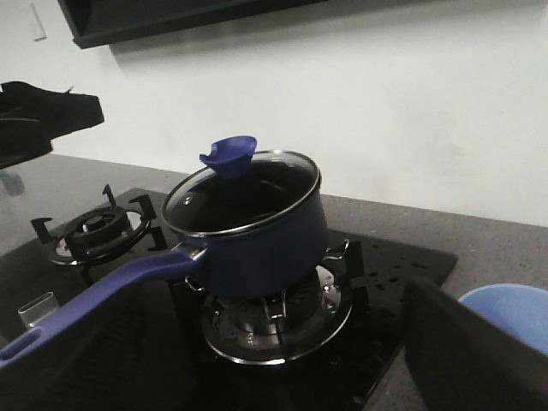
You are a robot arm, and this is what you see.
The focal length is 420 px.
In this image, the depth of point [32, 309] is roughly 54 cm.
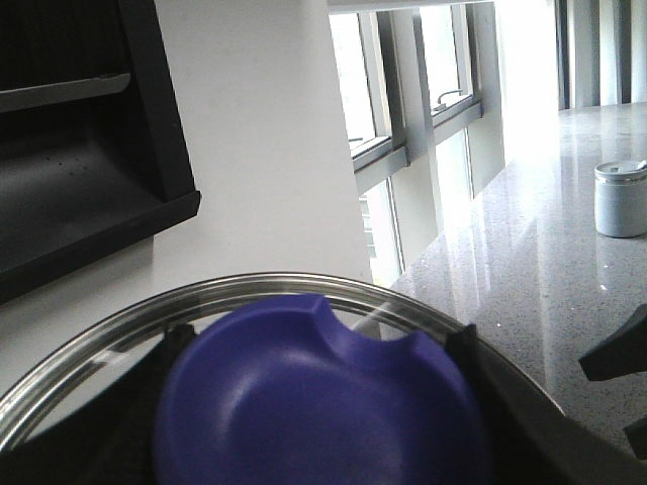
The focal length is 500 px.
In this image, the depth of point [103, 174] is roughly 40 cm.
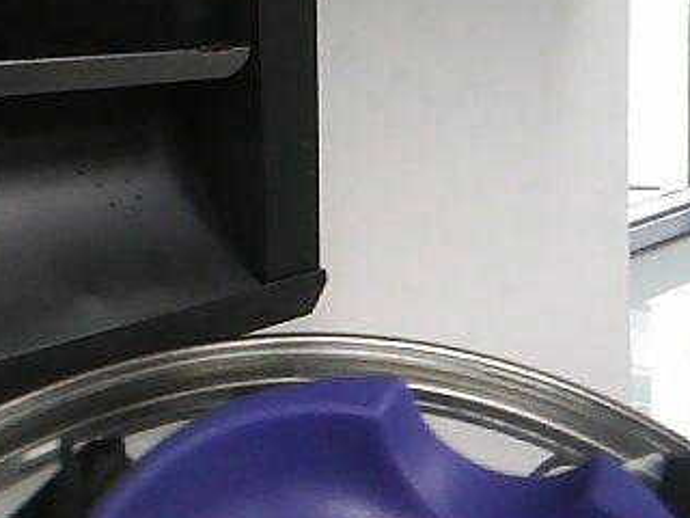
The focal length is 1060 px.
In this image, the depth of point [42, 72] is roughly 39 cm.
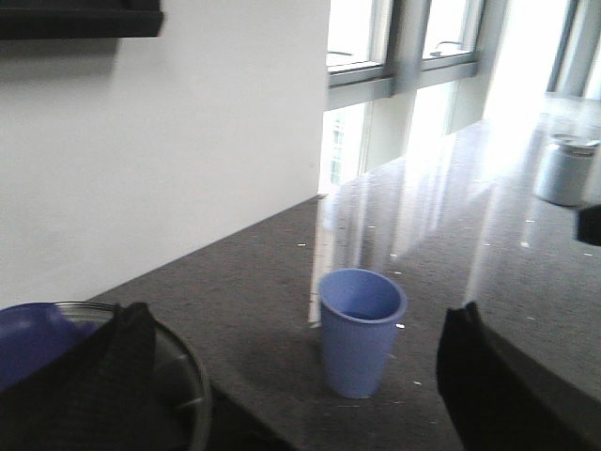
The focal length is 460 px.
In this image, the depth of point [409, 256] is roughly 71 cm.
